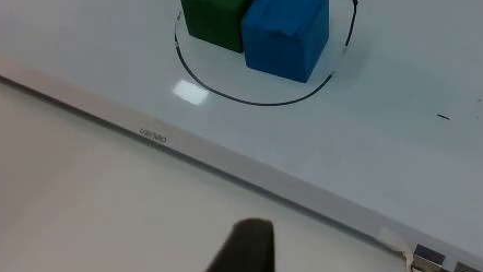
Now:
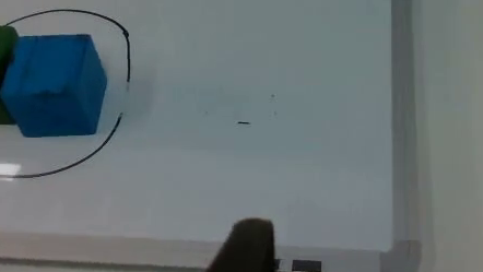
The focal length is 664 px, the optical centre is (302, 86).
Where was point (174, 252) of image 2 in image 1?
[347, 212]
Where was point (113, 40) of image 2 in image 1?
[342, 5]
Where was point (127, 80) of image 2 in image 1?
[345, 43]
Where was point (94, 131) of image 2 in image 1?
[305, 81]
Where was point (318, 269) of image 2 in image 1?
out of view
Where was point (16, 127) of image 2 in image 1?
[243, 56]
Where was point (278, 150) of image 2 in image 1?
[470, 153]
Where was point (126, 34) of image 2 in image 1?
[355, 2]
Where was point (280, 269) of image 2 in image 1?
[443, 265]
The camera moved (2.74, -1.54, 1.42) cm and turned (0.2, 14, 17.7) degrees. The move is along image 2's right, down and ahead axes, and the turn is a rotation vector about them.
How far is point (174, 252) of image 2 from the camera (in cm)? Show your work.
Match in image 1: (347, 212)
Lens distortion: small
Corrected for the turn = (347, 212) rotated by (-0.2, -14, -17.7) degrees = (223, 220)
Disparity in x = 223 - 174 = 49 px
Pixels from centre = 223 - 302 = -79 px
Depth = (focal length · move right - pixels from centre · move ahead) / disparity = (664 · 2.74 - (-79) · 1.42) / 49 = (1819.36 - (-112.18)) / 49 = 1931.54 / 49 = 39.4 cm
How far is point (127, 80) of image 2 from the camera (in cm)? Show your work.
Match in image 1: (345, 43)
Lens distortion: small
Corrected for the turn = (345, 43) rotated by (-0.2, -14, -17.7) degrees = (169, 59)
Disparity in x = 169 - 127 = 42 px
Pixels from centre = 169 - 302 = -133 px
Depth = (focal length · move right - pixels from centre · move ahead) / disparity = (664 · 2.74 - (-133) · 1.42) / 42 = (1819.36 - (-188.86)) / 42 = 2008.22 / 42 = 47.8 cm
